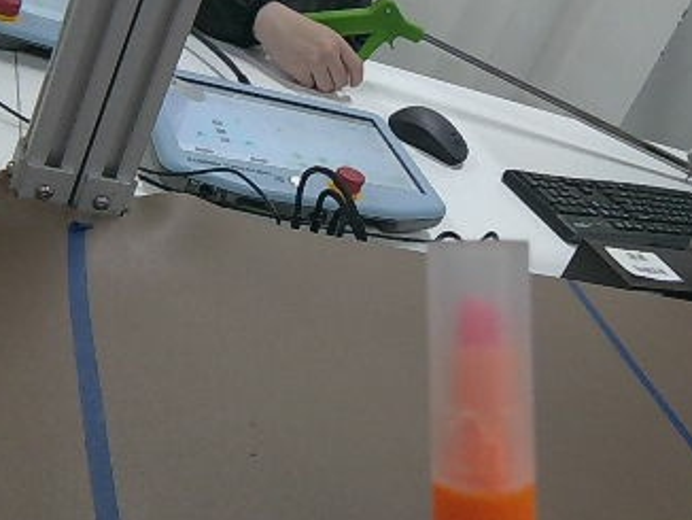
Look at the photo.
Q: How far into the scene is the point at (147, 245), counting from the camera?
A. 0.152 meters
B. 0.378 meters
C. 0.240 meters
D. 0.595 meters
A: D
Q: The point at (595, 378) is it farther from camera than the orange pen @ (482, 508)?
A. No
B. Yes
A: B
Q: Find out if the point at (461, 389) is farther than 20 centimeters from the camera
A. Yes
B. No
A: B
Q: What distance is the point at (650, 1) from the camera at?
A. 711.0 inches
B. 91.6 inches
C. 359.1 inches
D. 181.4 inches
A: B
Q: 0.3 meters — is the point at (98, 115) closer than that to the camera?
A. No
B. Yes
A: A
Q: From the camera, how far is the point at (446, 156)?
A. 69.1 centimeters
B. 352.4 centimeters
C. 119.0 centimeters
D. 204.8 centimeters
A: C
